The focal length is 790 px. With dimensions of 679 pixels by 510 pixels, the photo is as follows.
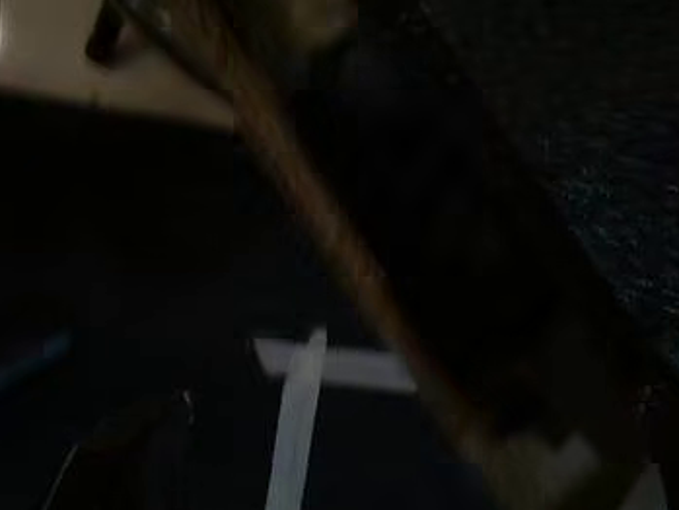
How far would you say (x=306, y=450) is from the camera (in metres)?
0.732

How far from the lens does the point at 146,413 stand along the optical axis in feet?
0.316

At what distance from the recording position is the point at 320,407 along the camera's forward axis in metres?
0.728

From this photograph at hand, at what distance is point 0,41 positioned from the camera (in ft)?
2.348

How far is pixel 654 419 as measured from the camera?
98 millimetres

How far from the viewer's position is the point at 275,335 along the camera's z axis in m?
0.718

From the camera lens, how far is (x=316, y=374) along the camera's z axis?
72.5 cm

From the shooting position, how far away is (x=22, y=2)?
0.717m
